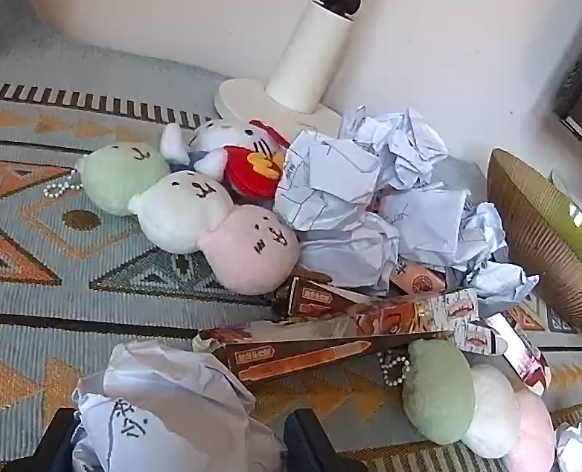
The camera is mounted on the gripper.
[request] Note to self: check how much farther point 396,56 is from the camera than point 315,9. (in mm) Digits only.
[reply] 131
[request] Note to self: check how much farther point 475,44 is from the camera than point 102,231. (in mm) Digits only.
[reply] 307
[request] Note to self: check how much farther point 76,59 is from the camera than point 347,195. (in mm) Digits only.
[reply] 152
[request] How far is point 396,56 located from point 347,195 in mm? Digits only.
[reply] 373
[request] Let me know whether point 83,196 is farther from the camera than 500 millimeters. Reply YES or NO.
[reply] NO
